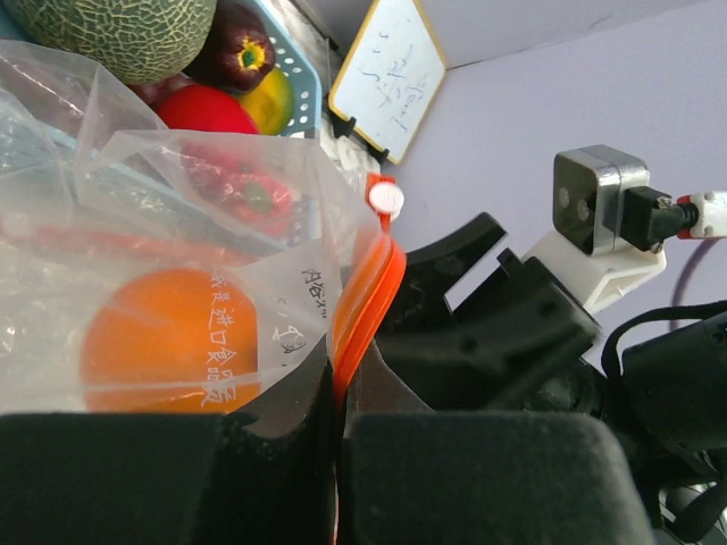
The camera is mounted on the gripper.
Need depth of the point at (452, 245) from the camera. Use millimetres.

about 231 millimetres

How far does the point at (624, 91) lie from the point of view of this shot, in millimetres?

about 748 millimetres

How far from the camera would you say the point at (18, 100) is, in millimetres?

about 238 millimetres

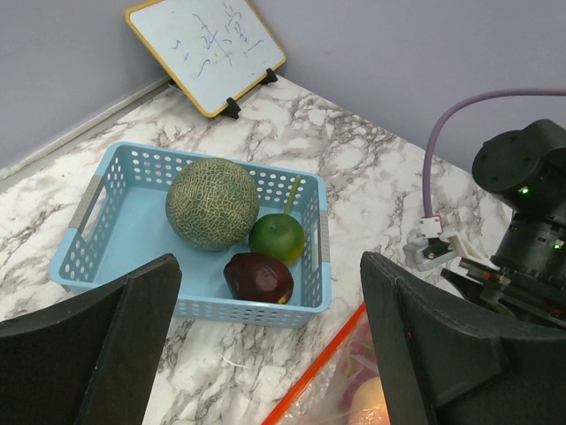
Need depth of the point at (99, 407) from the camera. Use millimetres.

about 84 millimetres

How far does the point at (439, 260) lie from the point of view of this shot, in millimetres?

about 334 millimetres

How far from the camera would you say the point at (412, 328) is, in millimetres?

about 93 millimetres

